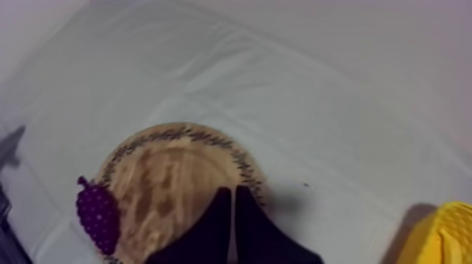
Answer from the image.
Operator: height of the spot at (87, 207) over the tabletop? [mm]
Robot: 54 millimetres
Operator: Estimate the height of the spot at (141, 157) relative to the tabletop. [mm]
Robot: 0 millimetres
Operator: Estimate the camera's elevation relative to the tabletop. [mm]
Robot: 421 millimetres
